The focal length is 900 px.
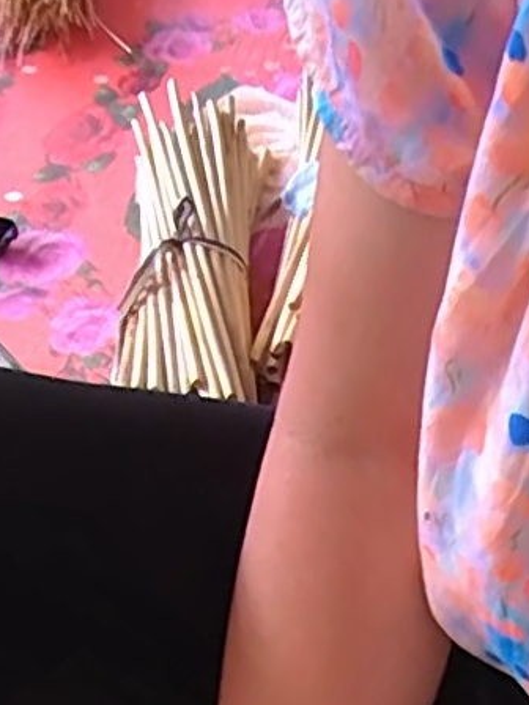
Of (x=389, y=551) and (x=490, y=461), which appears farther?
(x=389, y=551)

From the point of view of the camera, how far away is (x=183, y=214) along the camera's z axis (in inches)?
37.38

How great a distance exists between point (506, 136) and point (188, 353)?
0.635m

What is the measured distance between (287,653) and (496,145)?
181 millimetres

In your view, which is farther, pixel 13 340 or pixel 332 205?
pixel 13 340

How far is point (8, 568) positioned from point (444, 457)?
0.177 m

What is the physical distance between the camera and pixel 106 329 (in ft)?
3.297

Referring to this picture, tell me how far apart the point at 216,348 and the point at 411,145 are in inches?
23.50

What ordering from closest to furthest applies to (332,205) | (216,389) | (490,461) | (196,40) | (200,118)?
1. (490,461)
2. (332,205)
3. (216,389)
4. (200,118)
5. (196,40)

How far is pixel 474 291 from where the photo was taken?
22.9cm

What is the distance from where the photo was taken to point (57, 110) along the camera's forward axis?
1301 mm

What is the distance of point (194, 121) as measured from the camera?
1.126 meters

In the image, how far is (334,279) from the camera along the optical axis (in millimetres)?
287

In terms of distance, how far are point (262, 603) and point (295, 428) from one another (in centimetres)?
6.3

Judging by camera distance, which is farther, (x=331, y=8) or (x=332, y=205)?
(x=332, y=205)

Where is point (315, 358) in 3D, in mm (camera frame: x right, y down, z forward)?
(17, 2, 306)

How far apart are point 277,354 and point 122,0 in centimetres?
90.0

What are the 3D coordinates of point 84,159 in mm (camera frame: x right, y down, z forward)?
(-237, -251, 1232)

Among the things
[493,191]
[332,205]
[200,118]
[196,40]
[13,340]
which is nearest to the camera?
[493,191]

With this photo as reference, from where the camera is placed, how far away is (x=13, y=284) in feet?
3.433

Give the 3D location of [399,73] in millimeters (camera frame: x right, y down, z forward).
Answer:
(35, -71, 239)

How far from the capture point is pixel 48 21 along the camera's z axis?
1410 mm

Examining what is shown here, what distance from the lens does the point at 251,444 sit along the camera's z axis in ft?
1.305
